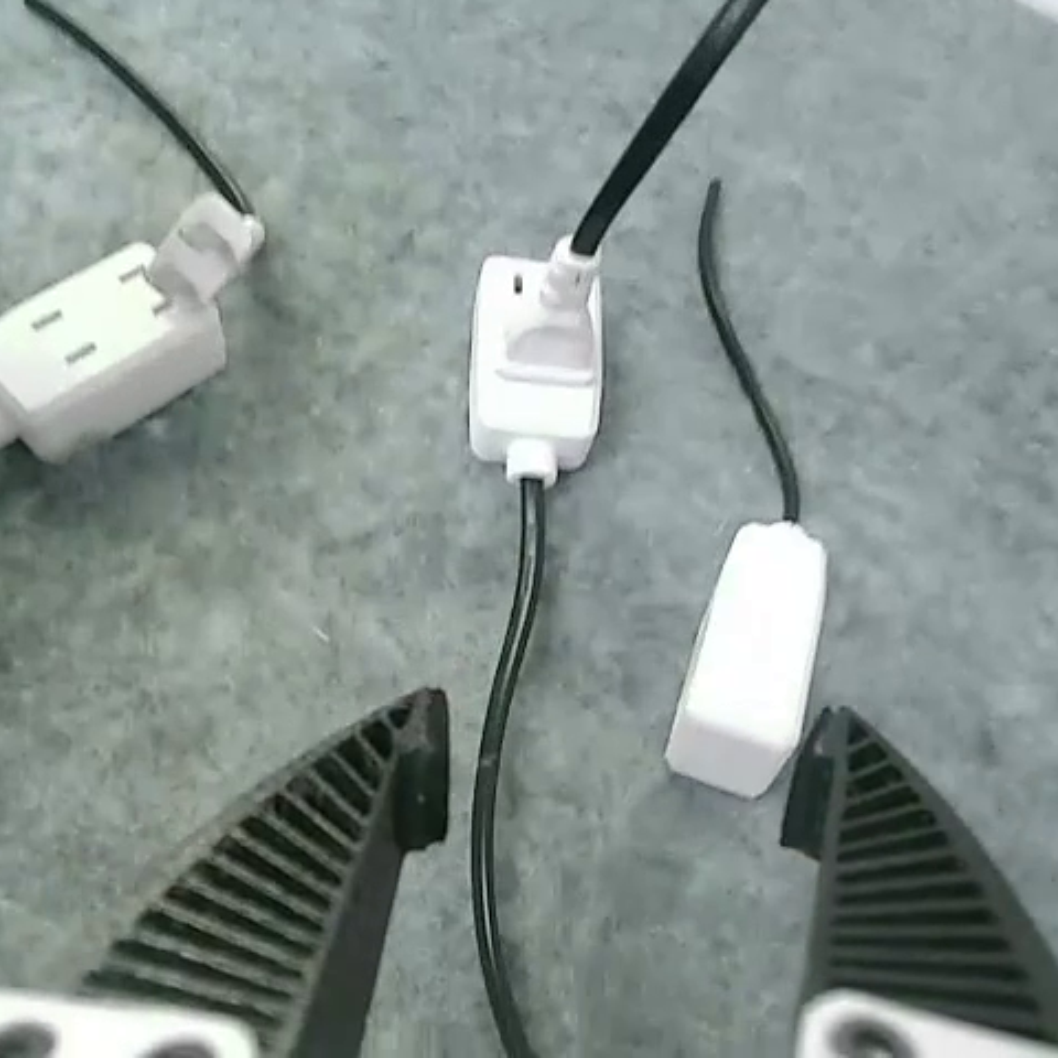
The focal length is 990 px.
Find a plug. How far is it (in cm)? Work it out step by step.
Position in the image: (111, 342)
Edge pixels: (82, 272), (161, 407)
Apparent size = sqrt((161 - 82)^2 + (407 - 272)^2) = 156 px
Physical size ≈ 3.4 cm
Depth = focal length * physical size / apparent size = 990 * 3.4 / 156 = 21.6 cm
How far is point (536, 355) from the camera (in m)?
0.221
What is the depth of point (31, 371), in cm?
20.9
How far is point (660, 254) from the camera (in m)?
0.284
